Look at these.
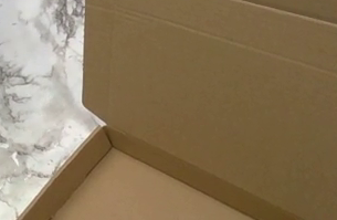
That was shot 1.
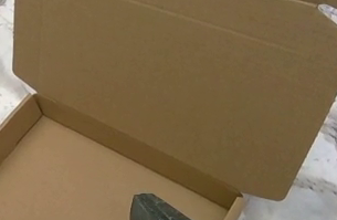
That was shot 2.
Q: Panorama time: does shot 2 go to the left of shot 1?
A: No.
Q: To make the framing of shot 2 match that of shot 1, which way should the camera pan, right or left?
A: Left.
